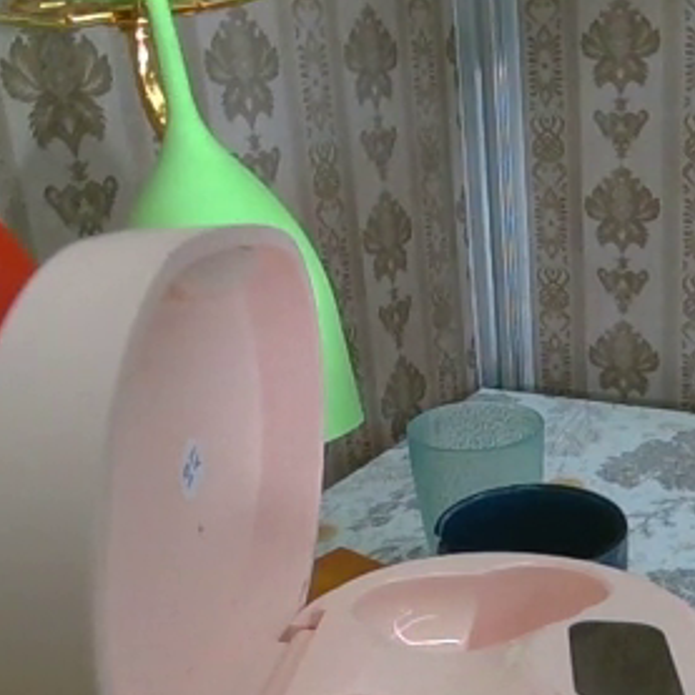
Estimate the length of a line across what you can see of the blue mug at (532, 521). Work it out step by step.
True span ≈ 8.8 cm
Opposite edges: (444, 514), (629, 530)
Apparent span = √((629 − 444)² + (530 − 514)²) = 186 px
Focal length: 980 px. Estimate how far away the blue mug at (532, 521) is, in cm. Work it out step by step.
Depth = focal length × true span ÷ apparent span = 980 × 8.8 ÷ 186 = 46.4 cm
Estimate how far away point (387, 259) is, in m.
0.781
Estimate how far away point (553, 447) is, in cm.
76.8
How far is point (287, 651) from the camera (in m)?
0.079
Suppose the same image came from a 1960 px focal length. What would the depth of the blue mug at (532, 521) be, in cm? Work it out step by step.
Depth = focal length × true span ÷ apparent span = 1960 × 8.8 ÷ 186 = 92.7 cm
